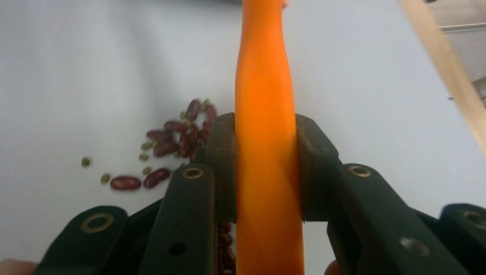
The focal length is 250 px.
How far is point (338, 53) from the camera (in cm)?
24.9
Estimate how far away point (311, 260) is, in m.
0.173
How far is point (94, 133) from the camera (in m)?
0.152
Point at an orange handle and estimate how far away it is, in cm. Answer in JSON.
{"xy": [268, 230], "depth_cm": 7.7}
